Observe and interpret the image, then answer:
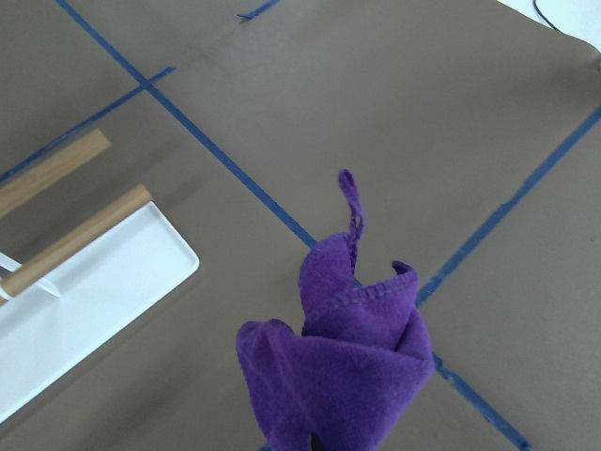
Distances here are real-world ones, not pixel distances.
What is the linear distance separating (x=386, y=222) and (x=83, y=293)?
29.7 cm

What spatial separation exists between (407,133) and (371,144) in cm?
4.1

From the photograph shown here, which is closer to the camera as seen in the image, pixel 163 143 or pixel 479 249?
pixel 479 249

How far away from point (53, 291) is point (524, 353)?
422 millimetres

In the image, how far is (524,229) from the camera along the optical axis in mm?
408

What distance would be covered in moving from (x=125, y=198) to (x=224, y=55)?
0.954 feet

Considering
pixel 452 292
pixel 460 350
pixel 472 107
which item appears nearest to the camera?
pixel 460 350

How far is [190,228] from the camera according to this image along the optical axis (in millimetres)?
434

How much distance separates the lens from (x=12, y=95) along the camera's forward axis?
541 millimetres

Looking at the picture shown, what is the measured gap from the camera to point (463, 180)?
0.438 m

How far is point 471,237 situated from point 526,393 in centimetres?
13.9

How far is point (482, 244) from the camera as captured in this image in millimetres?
404

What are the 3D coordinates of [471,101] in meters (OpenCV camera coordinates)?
(0.190, -0.137, 0.484)

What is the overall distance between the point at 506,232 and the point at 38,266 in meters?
0.393

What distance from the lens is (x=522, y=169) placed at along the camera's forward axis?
43.8 centimetres

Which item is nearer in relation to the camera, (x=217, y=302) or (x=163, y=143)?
(x=217, y=302)

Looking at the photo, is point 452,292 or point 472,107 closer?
point 452,292

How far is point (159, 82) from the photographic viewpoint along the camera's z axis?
1.747 feet

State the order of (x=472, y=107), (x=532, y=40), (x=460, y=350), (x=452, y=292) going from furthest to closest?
(x=532, y=40) > (x=472, y=107) > (x=452, y=292) > (x=460, y=350)

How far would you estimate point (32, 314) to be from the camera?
40.3cm

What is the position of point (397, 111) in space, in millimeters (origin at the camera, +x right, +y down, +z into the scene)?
(107, -126, 485)

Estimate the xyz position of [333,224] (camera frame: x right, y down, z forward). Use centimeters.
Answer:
(3.1, 0.0, 42.5)

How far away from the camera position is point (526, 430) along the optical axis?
1.086 ft
